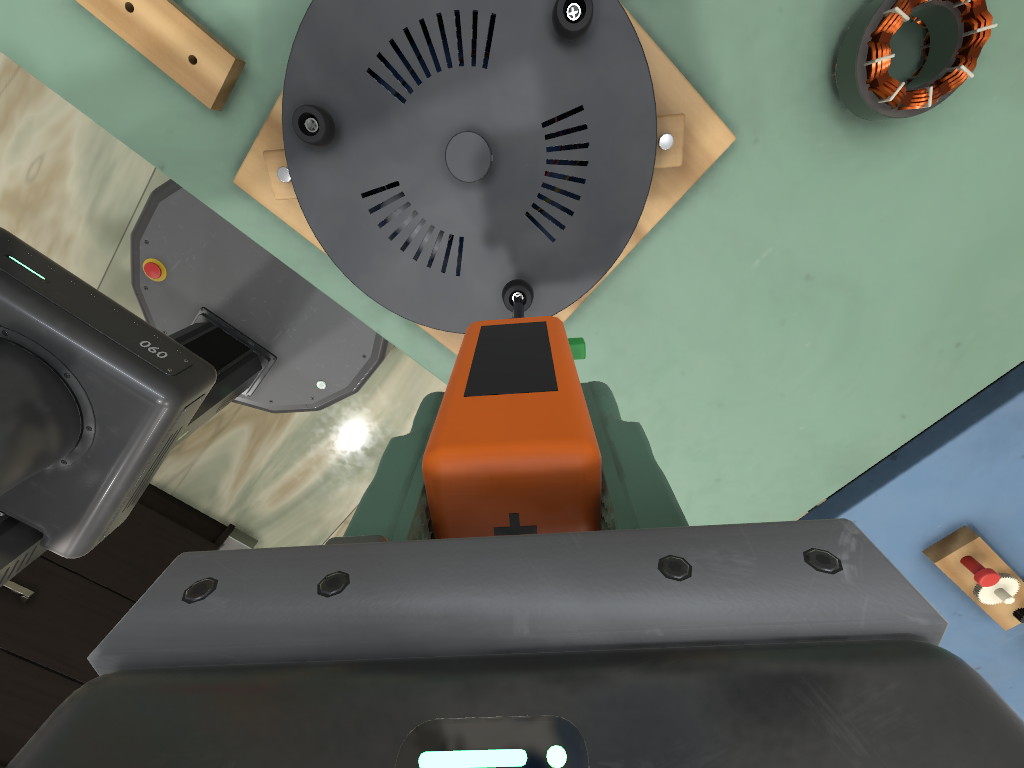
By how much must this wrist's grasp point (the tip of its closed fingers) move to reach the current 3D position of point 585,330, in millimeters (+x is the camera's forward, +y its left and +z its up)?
(250, -64, 58)

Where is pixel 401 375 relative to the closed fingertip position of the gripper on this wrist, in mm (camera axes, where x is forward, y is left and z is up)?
(1168, 320, 34)

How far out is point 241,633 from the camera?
0.206 feet

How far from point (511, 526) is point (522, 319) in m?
0.102

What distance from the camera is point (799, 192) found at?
0.364m

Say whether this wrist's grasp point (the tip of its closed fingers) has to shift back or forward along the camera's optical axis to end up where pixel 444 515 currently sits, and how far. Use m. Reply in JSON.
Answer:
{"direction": "back", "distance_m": 0.056}

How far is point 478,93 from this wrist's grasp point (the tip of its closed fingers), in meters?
0.209

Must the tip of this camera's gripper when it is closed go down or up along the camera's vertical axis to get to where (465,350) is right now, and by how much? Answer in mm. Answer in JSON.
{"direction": "up", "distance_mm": 22}

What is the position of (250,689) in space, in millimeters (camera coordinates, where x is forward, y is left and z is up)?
(55, 31, -36)

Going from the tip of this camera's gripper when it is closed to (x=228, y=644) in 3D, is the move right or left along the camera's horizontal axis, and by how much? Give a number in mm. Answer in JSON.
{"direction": "left", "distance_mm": 39}

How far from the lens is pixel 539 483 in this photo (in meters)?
0.103

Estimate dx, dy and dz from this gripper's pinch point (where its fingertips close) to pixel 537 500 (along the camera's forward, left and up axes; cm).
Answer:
(-5.9, -0.4, -1.7)

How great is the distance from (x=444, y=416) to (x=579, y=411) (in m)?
0.035

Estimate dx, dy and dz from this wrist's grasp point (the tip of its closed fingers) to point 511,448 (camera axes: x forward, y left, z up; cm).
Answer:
(-6.0, 0.2, -0.5)

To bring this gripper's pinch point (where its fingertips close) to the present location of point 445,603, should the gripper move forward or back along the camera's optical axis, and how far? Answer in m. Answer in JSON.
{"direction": "back", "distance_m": 0.099}

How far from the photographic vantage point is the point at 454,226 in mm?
301

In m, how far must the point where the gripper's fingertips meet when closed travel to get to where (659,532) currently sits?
0.094

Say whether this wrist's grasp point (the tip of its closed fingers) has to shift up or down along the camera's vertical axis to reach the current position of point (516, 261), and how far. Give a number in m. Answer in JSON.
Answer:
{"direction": "up", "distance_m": 0.092}

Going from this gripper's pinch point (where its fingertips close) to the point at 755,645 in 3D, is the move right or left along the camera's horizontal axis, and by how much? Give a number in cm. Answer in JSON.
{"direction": "right", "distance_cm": 2.8}
